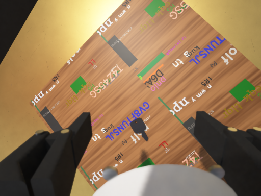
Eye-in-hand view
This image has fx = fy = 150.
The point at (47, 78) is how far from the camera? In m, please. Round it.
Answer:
0.30 meters
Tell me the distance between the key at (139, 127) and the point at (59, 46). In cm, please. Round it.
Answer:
23 centimeters
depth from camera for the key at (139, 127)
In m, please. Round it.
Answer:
0.25 meters
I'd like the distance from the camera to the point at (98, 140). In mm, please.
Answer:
274 millimeters
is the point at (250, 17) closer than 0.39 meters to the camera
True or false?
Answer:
true
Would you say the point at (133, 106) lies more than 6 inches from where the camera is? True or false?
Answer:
true
